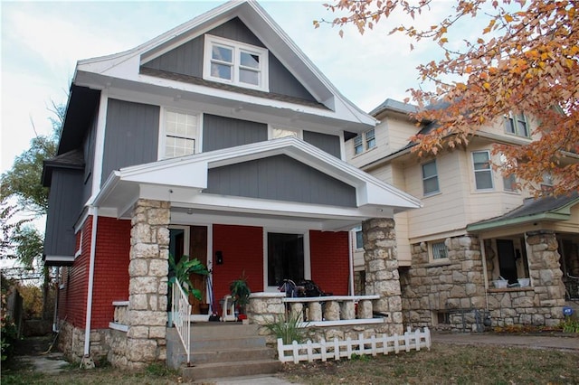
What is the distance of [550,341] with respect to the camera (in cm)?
1109

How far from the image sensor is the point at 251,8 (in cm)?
1236

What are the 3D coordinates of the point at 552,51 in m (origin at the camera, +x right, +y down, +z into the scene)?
(3.30, -1.76, 6.05)

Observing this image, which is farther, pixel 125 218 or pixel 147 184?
pixel 125 218

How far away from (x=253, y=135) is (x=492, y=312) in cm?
930

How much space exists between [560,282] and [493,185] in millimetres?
3587

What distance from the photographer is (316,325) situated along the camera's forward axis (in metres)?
9.35

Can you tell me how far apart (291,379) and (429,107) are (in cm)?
1577

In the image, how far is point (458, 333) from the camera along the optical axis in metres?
14.7

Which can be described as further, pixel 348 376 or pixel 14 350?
pixel 14 350

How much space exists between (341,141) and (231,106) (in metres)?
3.51

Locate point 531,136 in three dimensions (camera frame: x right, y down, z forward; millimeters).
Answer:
(9040, -2078, 18016)

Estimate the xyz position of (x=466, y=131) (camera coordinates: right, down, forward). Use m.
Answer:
(2.70, -0.93, 7.37)

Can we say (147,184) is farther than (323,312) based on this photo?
No

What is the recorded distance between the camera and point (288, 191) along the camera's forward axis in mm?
9766

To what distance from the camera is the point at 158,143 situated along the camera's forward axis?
10992 mm

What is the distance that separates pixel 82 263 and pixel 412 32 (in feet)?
27.0

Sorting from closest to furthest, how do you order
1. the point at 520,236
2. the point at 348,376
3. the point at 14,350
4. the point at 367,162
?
the point at 348,376 < the point at 14,350 < the point at 520,236 < the point at 367,162

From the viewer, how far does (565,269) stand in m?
17.6

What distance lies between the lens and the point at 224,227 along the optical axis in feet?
39.0

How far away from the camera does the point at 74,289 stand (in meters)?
11.8

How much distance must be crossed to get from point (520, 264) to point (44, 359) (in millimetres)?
14563

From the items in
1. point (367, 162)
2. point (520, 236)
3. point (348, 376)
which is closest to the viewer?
point (348, 376)
